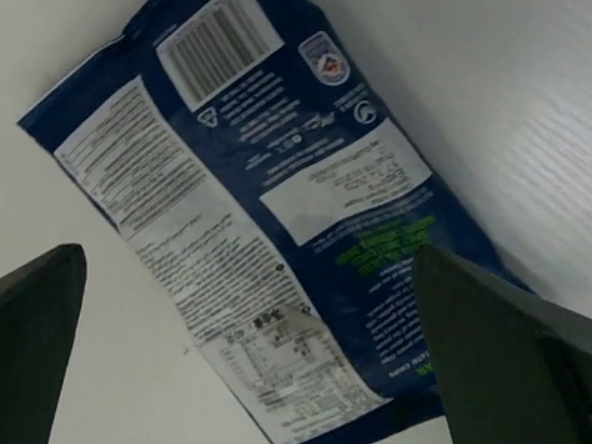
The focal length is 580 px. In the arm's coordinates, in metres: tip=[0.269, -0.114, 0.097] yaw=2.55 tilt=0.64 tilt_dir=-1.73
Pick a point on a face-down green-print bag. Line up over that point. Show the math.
Face-down green-print bag: pixel (262, 191)
Where the gripper would land: (303, 184)
Offset right in the image ≈ -0.015 m
Offset up in the image ≈ -0.004 m
Image right, in the arm's axes = (cos(yaw), sin(yaw)) = (cos(2.55), sin(2.55)) = (-0.830, 0.558)
Image up, in the arm's axes = (-sin(yaw), cos(yaw)) = (-0.558, -0.830)
Move = offset right × image right + offset up × image up = -0.015 × (-0.830, 0.558) + (-0.004) × (-0.558, -0.830) = (0.015, -0.005) m
Target = tip + move = (0.269, -0.114) + (0.015, -0.005) = (0.284, -0.119) m
Length of the move = √(0.015² + (-0.005)²) = 0.016 m
Lined up before the move (within 0.02 m)? 0.016 < 0.02, so yes
